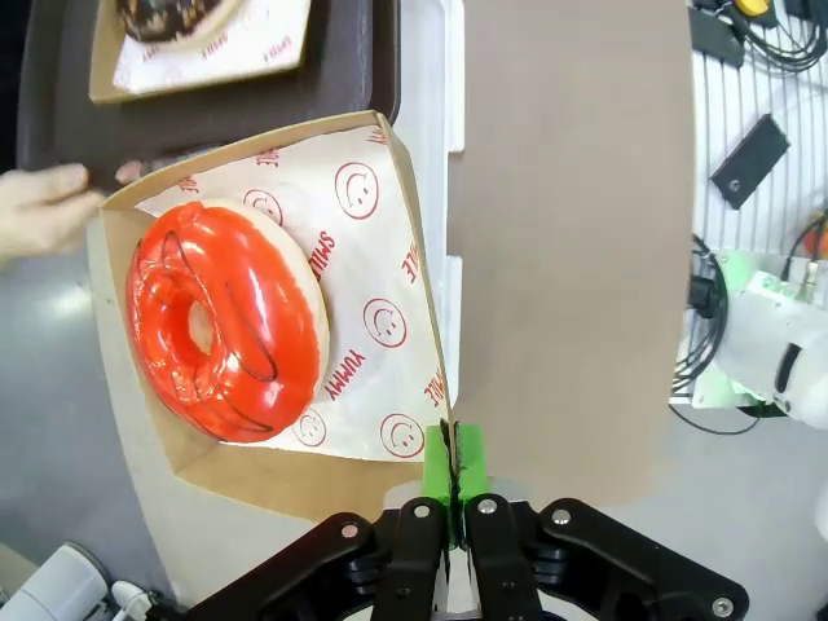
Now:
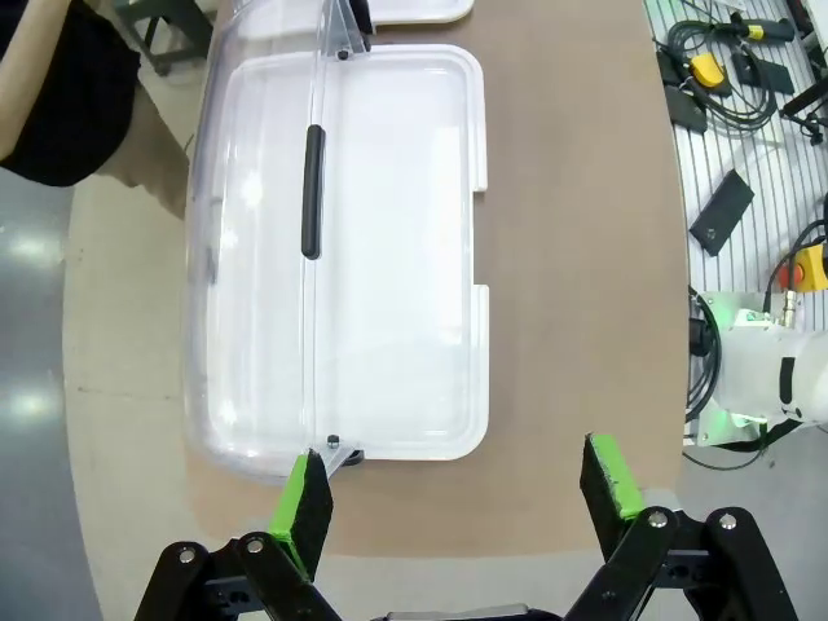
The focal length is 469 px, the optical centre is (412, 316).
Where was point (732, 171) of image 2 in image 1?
[768, 115]
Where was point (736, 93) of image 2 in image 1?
[782, 28]
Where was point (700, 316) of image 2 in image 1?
[710, 275]
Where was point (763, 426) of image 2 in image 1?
[761, 401]
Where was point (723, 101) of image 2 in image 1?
[766, 34]
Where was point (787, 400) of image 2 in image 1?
[780, 389]
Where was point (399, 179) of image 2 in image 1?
hidden
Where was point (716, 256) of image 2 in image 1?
[737, 210]
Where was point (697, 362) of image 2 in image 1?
[702, 323]
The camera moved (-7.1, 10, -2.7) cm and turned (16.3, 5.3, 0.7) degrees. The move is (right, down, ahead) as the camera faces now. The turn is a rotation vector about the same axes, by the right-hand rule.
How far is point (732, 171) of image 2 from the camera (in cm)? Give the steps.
Same point in image 1: (768, 115)
Lens distortion: too large to triangulate
Estimated depth: about 61.4 cm
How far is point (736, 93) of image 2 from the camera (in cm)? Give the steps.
Same point in image 1: (782, 28)
Lens distortion: too large to triangulate
Estimated depth: about 62.5 cm
